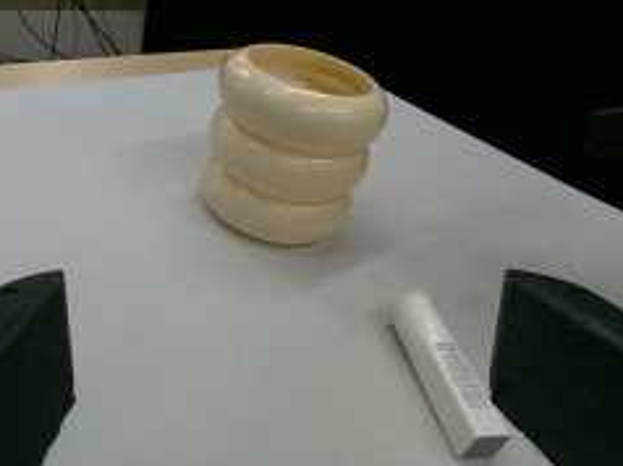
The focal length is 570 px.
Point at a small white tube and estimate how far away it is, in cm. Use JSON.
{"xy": [472, 420], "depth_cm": 25.1}
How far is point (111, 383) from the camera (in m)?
0.251
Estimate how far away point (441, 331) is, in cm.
29.2
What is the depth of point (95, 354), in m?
0.261
